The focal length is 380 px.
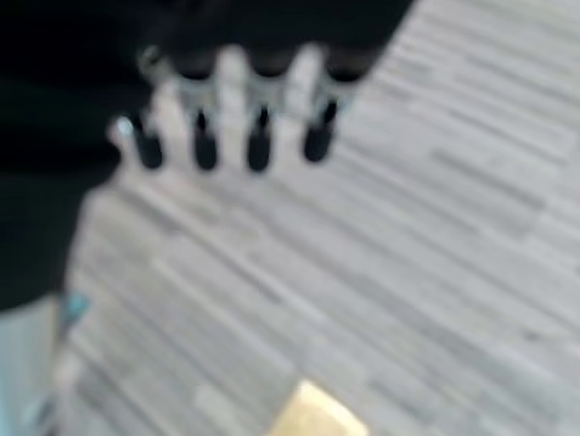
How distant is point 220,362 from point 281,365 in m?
0.096

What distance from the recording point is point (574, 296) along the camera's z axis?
0.676 m

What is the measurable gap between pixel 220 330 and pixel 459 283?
0.405 metres

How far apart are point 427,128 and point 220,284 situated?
535mm

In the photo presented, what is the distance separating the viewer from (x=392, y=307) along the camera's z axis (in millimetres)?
654

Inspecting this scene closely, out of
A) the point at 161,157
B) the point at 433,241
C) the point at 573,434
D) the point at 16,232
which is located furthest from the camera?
the point at 433,241

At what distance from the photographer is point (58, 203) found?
0.062 m

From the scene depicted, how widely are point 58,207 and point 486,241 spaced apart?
76.2 centimetres

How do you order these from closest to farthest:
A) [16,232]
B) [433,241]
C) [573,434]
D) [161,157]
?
[16,232]
[161,157]
[573,434]
[433,241]

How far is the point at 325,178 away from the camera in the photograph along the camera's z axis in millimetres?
776

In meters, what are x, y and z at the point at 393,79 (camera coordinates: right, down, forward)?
(0.227, -0.309, 0.910)

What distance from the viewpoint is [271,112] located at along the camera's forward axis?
0.460 ft

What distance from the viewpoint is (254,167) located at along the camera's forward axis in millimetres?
160

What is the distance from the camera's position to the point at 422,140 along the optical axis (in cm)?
83.0

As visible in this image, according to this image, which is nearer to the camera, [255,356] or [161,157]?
[161,157]

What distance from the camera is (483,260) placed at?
70.4 cm

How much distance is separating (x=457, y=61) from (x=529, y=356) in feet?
2.114

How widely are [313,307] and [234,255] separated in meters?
0.166

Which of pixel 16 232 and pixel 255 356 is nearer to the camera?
pixel 16 232

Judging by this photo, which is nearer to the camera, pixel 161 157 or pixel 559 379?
pixel 161 157

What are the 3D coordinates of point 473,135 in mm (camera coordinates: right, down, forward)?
(366, -165, 839)

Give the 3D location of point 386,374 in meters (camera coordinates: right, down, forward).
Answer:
(0.144, 0.238, 0.601)

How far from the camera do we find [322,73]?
111 millimetres
